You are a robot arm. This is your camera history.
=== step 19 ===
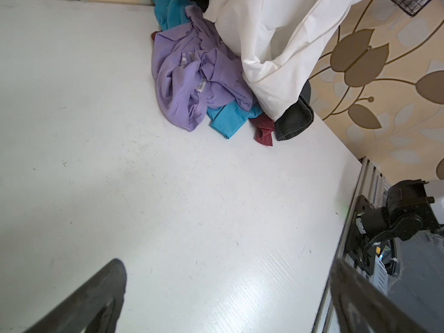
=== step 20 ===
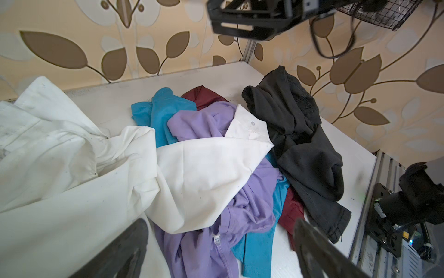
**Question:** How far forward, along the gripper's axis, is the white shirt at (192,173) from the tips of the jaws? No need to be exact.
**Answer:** About 7 in along the axis.

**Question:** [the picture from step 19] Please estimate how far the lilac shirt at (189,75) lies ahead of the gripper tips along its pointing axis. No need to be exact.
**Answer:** About 13 in, forward only.

